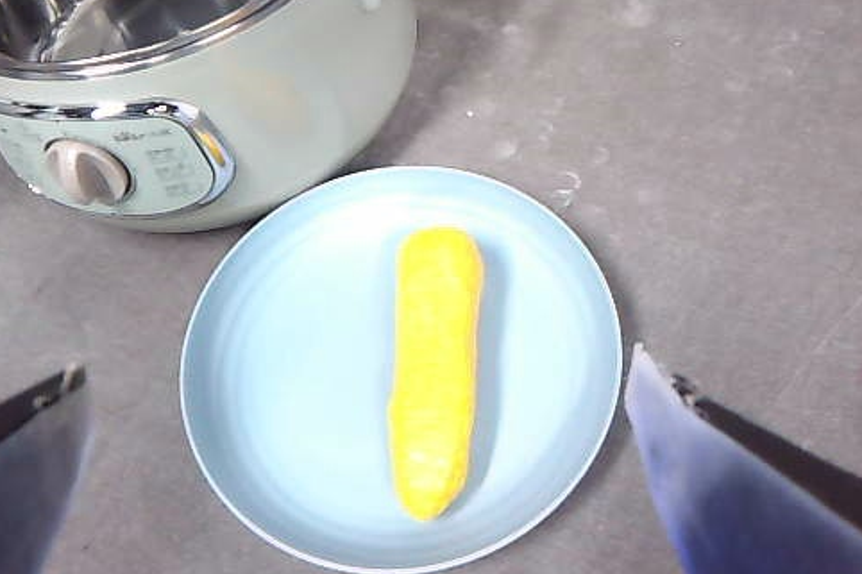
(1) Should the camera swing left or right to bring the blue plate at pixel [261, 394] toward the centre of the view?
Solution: Left
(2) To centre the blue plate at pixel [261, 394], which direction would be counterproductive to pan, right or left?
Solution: Right
